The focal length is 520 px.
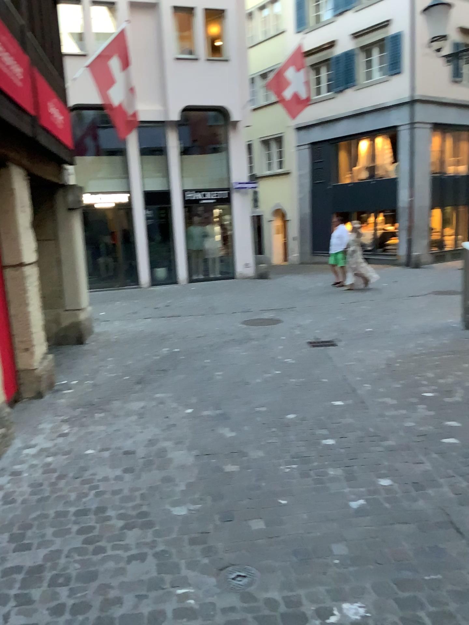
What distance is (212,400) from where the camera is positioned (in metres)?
4.59

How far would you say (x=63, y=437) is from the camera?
12.7ft

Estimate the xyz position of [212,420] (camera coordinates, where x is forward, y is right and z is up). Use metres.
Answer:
(4.11, -0.17, -0.91)

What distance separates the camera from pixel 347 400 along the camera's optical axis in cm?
447

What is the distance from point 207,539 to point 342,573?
647mm

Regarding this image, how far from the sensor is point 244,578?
7.19 ft

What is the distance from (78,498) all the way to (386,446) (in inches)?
78.4

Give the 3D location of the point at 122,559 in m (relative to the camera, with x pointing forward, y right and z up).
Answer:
(2.33, -0.50, -1.14)

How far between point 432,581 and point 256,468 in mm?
1293

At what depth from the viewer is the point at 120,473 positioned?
321 centimetres

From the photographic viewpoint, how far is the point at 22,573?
2.24m

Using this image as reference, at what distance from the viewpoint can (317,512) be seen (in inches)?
106

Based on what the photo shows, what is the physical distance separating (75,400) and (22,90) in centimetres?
269

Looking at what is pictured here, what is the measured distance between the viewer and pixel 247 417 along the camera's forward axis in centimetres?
414

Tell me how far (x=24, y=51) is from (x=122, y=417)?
318 centimetres

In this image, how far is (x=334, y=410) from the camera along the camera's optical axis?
13.9 feet

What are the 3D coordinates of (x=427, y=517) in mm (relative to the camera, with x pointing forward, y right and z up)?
(2607, 976, -1067)
